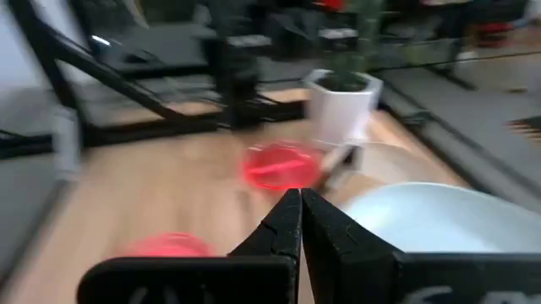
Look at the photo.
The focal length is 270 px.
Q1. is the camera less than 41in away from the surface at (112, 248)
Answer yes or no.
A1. Yes

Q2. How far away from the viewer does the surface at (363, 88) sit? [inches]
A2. Looks like 21.9in.

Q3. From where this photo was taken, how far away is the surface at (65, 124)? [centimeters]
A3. The camera is 57.3cm from the surface at (65, 124).

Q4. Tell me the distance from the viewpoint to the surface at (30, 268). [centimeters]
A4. Around 39.6cm.

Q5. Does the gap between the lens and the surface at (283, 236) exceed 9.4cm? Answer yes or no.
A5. No

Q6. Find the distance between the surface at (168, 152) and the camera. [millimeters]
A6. That's 627mm.

